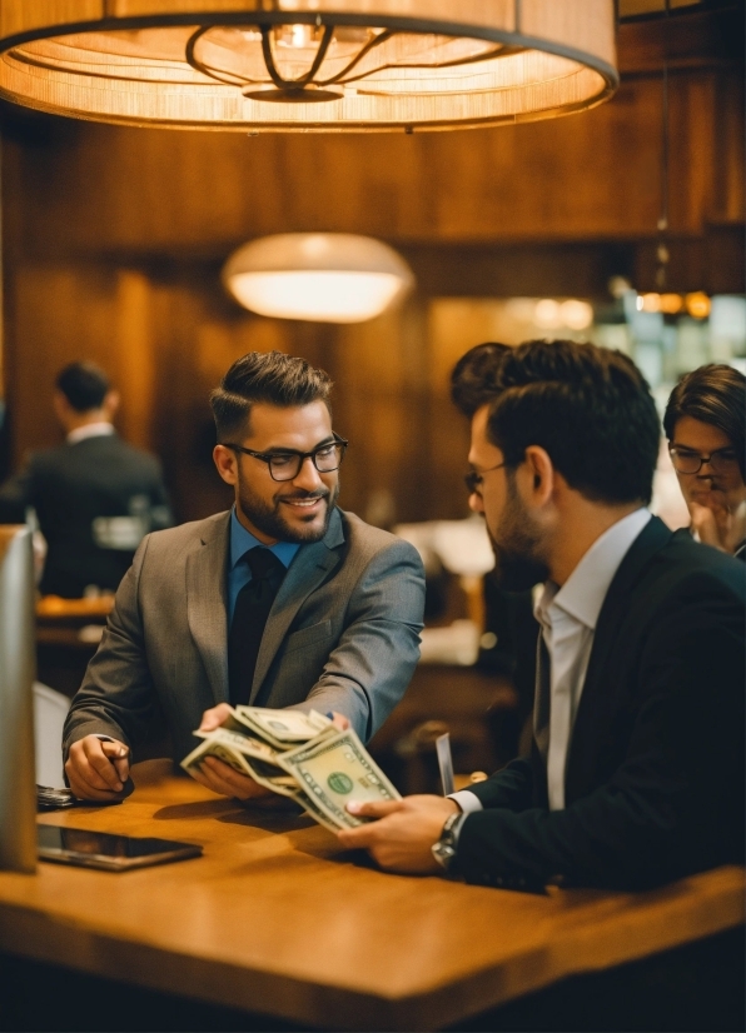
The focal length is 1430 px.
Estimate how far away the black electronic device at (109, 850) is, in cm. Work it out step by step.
Endpoints: (37, 834), (199, 856)
Physical size ≈ 24.3 cm
Apparent size = √((199 - 37)² + (856 - 834)²) = 163 px
Distance = focal length · physical size / apparent size = 1430 · 24.3 / 163 = 213.2 cm
